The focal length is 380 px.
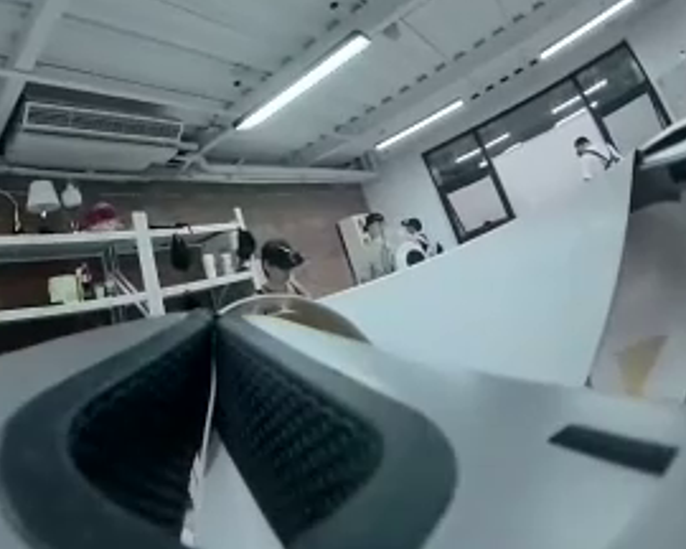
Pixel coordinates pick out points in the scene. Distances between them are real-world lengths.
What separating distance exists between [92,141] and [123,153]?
356 mm

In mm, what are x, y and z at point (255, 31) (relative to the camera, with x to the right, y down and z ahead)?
(-500, -1564, 2125)

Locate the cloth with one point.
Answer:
(506,280)

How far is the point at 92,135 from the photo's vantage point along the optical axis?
2.096 m

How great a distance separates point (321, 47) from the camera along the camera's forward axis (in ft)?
8.237

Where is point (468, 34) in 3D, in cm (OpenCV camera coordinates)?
(138.2, -219.3, 337.6)

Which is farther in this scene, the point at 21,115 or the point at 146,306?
the point at 146,306

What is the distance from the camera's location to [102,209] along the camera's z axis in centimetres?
224.2

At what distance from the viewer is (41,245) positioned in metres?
1.851

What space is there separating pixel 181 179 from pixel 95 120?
1.372 m

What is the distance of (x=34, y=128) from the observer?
1.718 metres

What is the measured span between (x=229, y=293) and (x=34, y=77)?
2416 mm

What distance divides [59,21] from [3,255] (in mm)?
1573

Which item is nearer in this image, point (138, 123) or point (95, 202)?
point (138, 123)

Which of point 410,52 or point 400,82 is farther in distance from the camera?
point 400,82

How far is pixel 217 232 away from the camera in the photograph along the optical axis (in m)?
3.314

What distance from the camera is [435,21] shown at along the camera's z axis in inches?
114.24

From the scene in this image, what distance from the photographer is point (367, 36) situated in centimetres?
211.2
